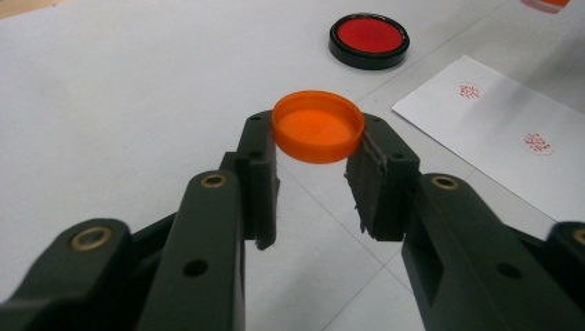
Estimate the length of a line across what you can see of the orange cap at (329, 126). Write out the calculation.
True size: about 2.5 cm
Endpoints: (273, 126), (363, 126)
Apparent size = 363 - 273 = 90 px
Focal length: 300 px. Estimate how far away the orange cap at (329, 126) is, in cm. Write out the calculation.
Distance = focal length * true size / apparent size = 300 * 2.5 / 90 = 8.3 cm
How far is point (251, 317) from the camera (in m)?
0.14
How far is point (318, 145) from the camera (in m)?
0.07
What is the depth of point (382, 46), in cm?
25.0
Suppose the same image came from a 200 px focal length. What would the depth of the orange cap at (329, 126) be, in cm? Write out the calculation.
Distance = focal length * true size / apparent size = 200 * 2.5 / 90 = 5.6 cm
